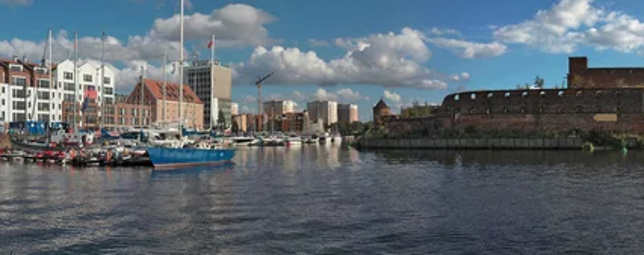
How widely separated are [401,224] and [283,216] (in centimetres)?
401

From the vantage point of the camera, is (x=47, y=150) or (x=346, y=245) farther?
(x=47, y=150)

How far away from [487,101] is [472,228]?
6316 centimetres

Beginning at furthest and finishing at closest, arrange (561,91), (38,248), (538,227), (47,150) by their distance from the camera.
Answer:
(561,91) → (47,150) → (538,227) → (38,248)

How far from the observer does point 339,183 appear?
3326cm

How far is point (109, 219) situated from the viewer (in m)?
19.8

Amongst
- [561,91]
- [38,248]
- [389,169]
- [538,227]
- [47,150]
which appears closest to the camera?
[38,248]

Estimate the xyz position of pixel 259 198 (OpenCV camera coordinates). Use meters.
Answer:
(-2.69, 3.03, 26.11)

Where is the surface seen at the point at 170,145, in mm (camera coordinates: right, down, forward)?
(-12017, 1446, 47677)

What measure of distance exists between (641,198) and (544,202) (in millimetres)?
4582

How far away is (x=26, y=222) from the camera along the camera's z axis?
18909 millimetres

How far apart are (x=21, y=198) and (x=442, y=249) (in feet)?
60.0

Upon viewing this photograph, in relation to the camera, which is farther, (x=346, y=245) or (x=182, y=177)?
(x=182, y=177)

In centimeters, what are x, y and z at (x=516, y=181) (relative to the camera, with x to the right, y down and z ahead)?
(1019, 285, 3331)

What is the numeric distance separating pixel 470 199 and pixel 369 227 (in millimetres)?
8120

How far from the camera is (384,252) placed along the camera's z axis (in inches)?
602

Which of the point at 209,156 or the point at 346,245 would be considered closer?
the point at 346,245

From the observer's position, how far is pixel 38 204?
23275 millimetres

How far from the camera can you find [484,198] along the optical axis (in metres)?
26.0

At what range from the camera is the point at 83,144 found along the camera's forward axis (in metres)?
63.3

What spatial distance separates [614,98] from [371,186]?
53855 mm

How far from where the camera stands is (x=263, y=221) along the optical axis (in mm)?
19821

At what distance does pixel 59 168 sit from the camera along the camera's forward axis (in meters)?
44.9
